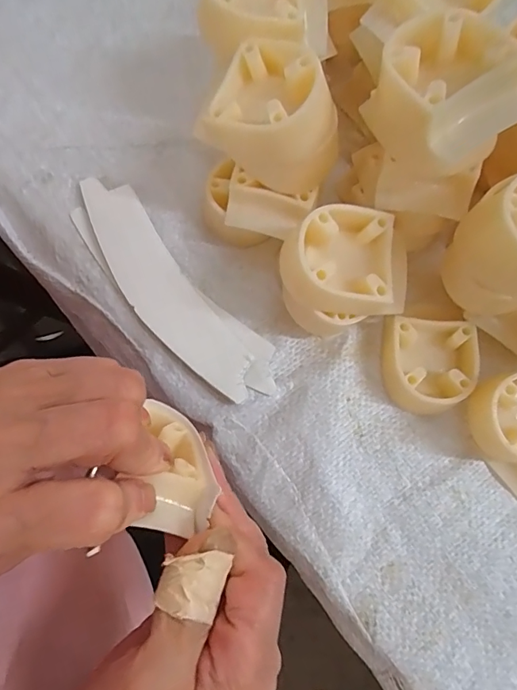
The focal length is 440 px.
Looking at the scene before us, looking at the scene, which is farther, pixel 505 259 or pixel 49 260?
pixel 49 260

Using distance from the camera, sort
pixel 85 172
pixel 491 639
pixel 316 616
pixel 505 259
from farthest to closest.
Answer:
pixel 316 616 → pixel 85 172 → pixel 491 639 → pixel 505 259

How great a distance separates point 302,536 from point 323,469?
37mm

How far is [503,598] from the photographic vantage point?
0.227 meters

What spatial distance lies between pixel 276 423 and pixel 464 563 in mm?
124

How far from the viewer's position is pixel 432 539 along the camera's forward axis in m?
0.233

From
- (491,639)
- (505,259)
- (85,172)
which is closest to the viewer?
(505,259)

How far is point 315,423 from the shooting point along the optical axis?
241 millimetres

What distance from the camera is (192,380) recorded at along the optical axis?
252 mm

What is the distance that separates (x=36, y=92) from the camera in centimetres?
28.1

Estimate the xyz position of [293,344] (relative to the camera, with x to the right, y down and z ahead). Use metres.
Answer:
(0.020, 0.000, 0.254)

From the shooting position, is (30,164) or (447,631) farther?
(30,164)

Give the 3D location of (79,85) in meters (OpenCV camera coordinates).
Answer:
(-0.113, -0.164, 0.284)

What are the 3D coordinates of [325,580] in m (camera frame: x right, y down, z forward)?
(0.036, 0.126, 0.231)

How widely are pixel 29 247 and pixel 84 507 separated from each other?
0.205 meters

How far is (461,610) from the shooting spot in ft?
0.743

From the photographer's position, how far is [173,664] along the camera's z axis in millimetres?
138

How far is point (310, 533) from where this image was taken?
23.3 centimetres

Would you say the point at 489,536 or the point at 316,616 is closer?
the point at 489,536

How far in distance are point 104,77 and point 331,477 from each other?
0.282m

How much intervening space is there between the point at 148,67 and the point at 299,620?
3.076 ft

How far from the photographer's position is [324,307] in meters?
0.213

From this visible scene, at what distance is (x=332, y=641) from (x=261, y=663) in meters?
0.859
